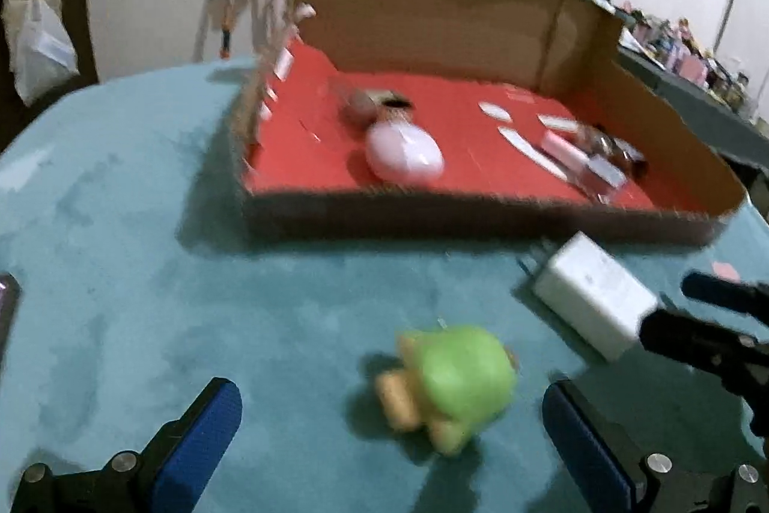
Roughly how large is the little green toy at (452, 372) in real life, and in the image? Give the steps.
True size: about 4.0 cm
Endpoints: (424, 425), (477, 326)
Apparent size = sqrt((477 - 424)^2 + (425 - 326)^2) = 112 px
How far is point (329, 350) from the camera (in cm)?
15.0
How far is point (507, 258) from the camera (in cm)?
19.7
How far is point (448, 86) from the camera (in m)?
0.351
